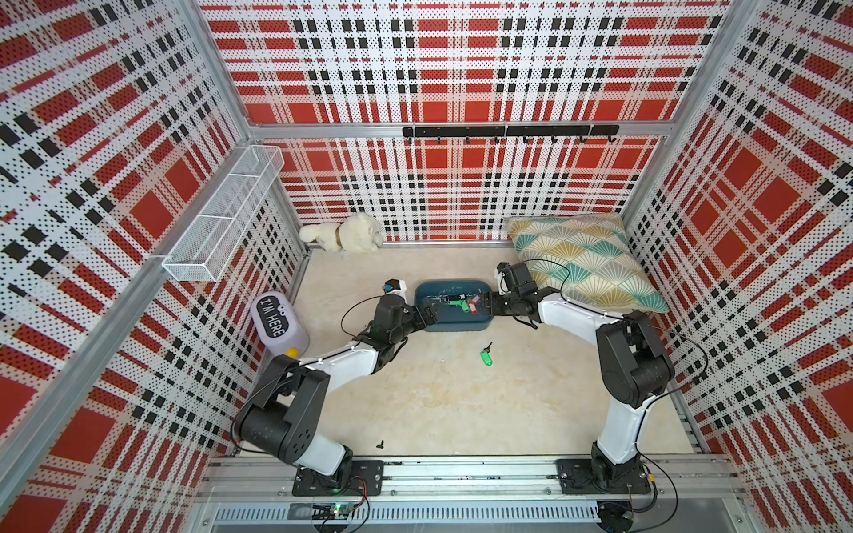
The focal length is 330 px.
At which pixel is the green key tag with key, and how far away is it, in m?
(484, 353), 0.954 m
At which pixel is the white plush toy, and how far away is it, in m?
(358, 233), 1.141 m
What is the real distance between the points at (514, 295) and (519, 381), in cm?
26.5
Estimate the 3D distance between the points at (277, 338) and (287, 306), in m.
0.104
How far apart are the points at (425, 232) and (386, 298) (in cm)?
58.7
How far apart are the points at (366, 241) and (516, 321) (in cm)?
60.2
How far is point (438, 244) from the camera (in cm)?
131.2
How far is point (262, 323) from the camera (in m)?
0.902
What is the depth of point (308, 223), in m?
1.214
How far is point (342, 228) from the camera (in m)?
1.155
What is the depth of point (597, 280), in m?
0.944
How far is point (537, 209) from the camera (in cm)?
119.0
